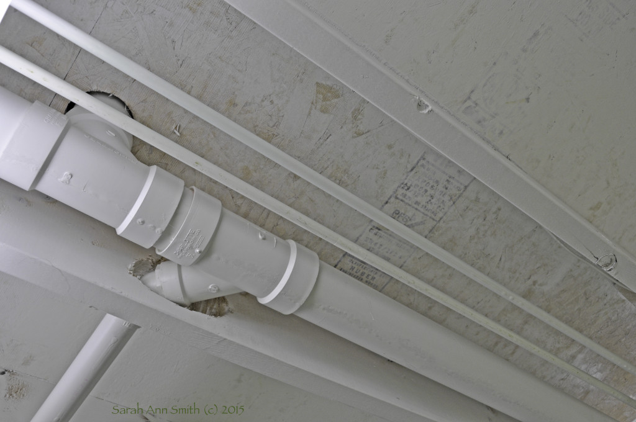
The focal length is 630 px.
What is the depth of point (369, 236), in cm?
100.2
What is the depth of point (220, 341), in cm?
91.7
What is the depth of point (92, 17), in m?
0.802
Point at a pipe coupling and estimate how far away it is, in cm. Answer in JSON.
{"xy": [294, 281], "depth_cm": 88.8}
